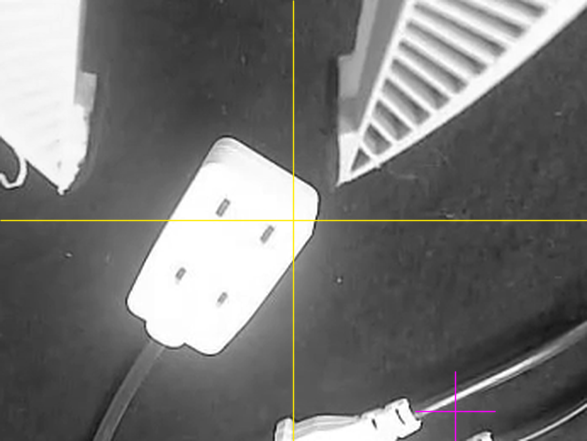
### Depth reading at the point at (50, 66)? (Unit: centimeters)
9.9 cm

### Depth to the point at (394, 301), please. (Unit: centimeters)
20.5 cm

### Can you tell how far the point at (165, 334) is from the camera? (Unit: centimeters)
19.8 cm

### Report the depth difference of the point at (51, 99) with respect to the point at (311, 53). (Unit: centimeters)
-7.6 cm

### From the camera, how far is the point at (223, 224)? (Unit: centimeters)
17.6 cm

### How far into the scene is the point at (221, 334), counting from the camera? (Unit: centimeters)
19.0 cm

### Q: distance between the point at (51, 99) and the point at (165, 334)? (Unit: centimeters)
10.4 cm

